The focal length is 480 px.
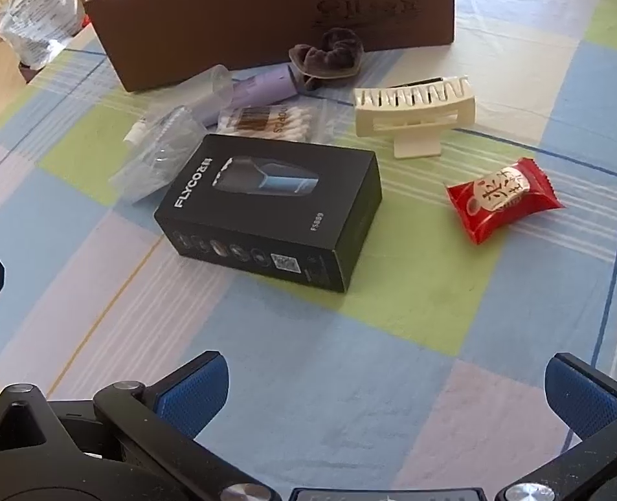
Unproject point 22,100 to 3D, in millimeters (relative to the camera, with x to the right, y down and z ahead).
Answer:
(-390, -191, 543)

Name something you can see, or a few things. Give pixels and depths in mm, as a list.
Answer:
- carton (269, 212): 282 mm
- snack packet (505, 201): 273 mm

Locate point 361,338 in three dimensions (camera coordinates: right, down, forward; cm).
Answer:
(3.0, 5.1, 27.4)

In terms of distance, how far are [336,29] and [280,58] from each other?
6.8 cm

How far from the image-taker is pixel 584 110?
1.096 ft

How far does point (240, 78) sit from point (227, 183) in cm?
19.0

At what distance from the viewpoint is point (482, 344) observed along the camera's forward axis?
0.837 feet

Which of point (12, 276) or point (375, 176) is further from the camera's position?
point (12, 276)

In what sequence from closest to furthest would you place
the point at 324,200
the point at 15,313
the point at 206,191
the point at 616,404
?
1. the point at 616,404
2. the point at 324,200
3. the point at 206,191
4. the point at 15,313

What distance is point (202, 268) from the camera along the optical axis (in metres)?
0.326

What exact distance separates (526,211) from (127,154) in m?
0.338

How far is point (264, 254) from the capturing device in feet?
0.946

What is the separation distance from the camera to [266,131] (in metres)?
0.362

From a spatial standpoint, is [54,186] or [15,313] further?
[54,186]

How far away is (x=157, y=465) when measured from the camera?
7.0 cm

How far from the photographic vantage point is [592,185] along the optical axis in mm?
296

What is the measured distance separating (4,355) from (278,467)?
9.41 inches

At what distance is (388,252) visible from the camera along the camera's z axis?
303 millimetres
